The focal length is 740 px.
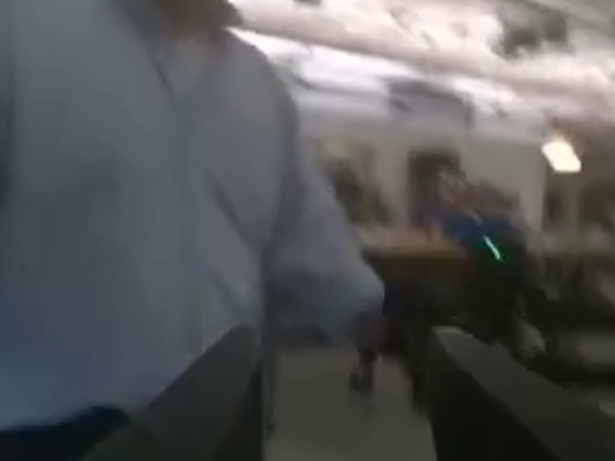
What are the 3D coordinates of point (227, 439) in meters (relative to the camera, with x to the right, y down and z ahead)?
(-0.008, 0.021, 0.072)

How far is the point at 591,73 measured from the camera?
4810 millimetres

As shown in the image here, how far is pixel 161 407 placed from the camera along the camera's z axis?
78 mm

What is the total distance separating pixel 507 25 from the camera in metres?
4.748

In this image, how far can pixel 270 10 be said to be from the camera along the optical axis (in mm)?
4443

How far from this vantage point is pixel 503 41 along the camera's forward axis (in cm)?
474.1

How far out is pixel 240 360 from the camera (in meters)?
0.093

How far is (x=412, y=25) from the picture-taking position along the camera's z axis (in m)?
4.613

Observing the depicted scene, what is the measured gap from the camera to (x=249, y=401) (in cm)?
8.4

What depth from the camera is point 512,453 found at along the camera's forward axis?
0.257 feet
